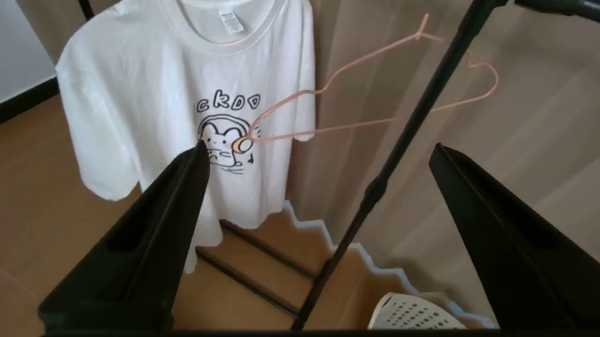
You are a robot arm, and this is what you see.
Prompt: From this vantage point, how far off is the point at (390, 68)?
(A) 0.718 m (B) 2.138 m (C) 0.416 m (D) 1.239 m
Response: (A)

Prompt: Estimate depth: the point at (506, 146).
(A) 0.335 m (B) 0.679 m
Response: (B)

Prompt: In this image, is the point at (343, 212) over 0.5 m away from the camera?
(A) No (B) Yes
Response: (B)

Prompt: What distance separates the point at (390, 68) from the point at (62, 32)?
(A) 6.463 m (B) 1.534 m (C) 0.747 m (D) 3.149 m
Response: (B)

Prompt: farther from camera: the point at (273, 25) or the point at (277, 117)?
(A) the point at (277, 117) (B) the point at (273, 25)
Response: (A)

